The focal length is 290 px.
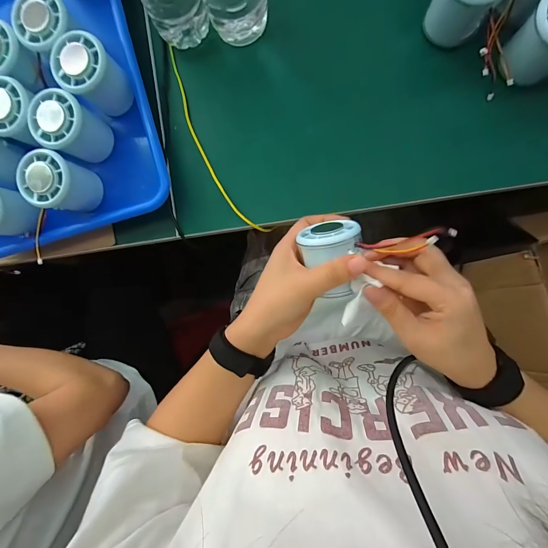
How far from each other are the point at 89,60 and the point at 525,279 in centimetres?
55.9

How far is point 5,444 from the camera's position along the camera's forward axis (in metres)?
0.248

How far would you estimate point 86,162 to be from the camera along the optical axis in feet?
1.048

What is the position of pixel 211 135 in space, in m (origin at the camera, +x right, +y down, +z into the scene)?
(-0.081, -0.180, 0.371)

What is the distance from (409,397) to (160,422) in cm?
25.0

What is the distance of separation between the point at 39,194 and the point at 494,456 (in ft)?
1.441

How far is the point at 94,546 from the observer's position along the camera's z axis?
190 millimetres

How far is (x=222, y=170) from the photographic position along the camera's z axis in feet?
1.297

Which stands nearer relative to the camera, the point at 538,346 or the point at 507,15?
the point at 507,15

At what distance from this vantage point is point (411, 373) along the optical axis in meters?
0.281

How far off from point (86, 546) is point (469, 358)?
0.300 meters

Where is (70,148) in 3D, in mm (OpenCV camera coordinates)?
(-213, -132, 300)

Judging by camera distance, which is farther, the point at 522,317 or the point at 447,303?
the point at 522,317

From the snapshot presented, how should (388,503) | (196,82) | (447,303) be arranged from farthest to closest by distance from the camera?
(196,82) > (447,303) > (388,503)

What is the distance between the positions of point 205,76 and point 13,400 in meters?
0.394

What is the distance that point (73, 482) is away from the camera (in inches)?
13.43

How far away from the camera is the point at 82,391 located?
33.2 cm

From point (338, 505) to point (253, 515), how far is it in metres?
0.054

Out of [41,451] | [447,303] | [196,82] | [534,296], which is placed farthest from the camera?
[534,296]

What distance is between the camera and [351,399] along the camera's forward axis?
0.871 feet

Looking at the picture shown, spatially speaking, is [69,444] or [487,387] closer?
[487,387]

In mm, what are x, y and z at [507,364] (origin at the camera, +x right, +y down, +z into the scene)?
(195, 76, 238)

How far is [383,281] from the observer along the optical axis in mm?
231
